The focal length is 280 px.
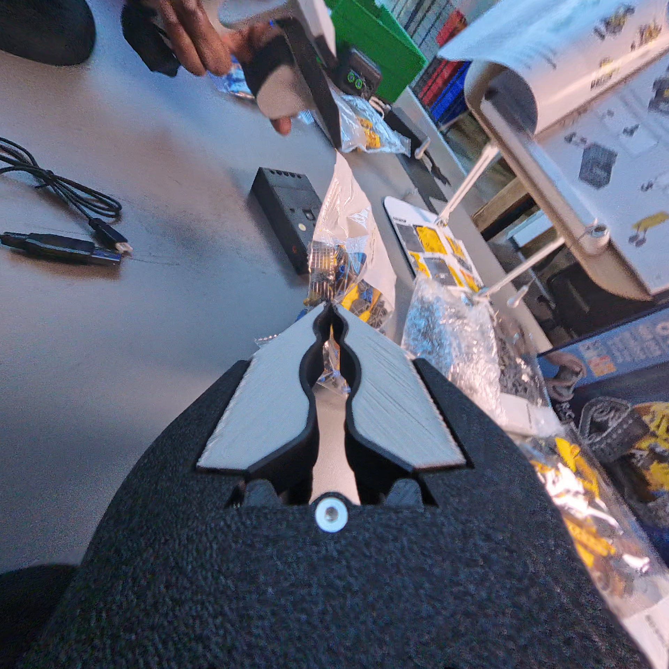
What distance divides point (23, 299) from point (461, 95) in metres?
5.504

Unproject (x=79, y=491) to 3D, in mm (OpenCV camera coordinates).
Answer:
(-112, 69, 123)

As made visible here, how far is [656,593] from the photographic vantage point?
0.813ft

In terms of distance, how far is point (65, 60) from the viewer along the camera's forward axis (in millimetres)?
219

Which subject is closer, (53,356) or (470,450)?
(470,450)

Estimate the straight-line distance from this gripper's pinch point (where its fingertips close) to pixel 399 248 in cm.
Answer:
27.2

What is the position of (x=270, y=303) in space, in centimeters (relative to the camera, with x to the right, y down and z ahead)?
(-5.2, -2.5, 22.7)

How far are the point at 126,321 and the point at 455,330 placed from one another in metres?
0.276

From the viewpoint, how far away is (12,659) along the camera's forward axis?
0.283 feet

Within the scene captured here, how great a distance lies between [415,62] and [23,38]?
2.310 feet

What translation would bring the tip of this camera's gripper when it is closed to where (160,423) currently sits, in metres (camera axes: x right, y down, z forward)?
(-0.093, 0.062, -0.002)

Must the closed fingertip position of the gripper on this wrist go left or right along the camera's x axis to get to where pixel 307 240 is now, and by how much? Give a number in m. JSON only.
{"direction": "left", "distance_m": 0.024}

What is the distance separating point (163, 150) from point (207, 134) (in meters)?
0.061

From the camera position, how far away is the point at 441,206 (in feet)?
1.843

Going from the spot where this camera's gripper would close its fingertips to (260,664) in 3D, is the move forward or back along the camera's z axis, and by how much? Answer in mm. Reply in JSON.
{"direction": "back", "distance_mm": 116}

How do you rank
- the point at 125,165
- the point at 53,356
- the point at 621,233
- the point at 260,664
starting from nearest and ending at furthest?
the point at 260,664, the point at 53,356, the point at 125,165, the point at 621,233

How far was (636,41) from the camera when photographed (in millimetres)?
239

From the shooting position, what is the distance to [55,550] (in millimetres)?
112

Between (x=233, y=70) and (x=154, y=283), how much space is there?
32.7 centimetres

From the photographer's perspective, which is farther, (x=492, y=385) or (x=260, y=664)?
(x=492, y=385)

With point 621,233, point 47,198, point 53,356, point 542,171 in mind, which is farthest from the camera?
point 542,171

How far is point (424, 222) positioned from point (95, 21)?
426 millimetres

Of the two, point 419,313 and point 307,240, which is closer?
point 307,240

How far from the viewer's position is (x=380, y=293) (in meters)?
0.162

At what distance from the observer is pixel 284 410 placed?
0.254ft

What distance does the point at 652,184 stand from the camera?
0.243 metres

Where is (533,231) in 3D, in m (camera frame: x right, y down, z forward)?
(2.322, -1.199, 3.279)
